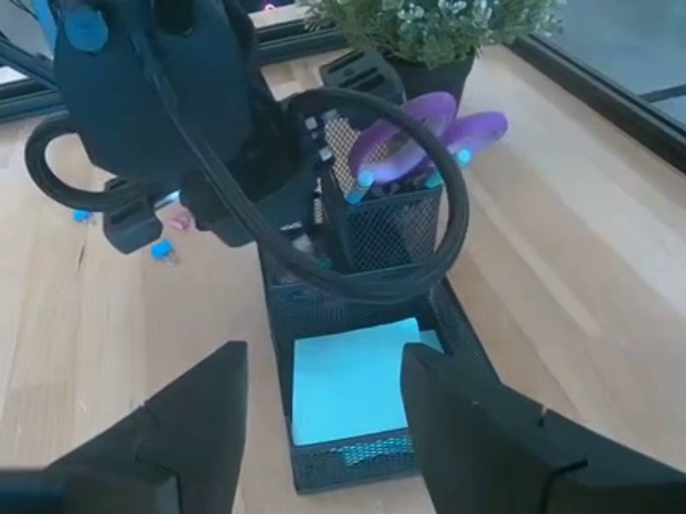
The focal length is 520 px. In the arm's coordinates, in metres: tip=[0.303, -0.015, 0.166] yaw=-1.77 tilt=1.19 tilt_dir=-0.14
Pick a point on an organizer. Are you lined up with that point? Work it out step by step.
Organizer: at (312, 466)
Where the gripper would land if lowered vertically: below the picture
Gap right in the picture ~ -0.016 m
Gap up in the picture ~ 0.062 m
Picture right, in the arm's axes = (cos(yaw), sin(yaw)) = (cos(-1.77), sin(-1.77)) = (-0.198, -0.980)
Picture up, in the arm's axes = (-sin(yaw), cos(yaw)) = (0.980, -0.198)
Move = gap right * picture right + gap up * picture up = -0.016 * (-0.198, -0.980) + 0.062 * (0.980, -0.198) = (0.064, 0.003) m
New position = tip + move = (0.303, -0.015) + (0.064, 0.003) = (0.367, -0.012) m
Length of the move = sqrt(0.064**2 + 0.003**2) = 0.064 m
Lined up (within 0.02 m)? 0.064 >= 0.02, so no
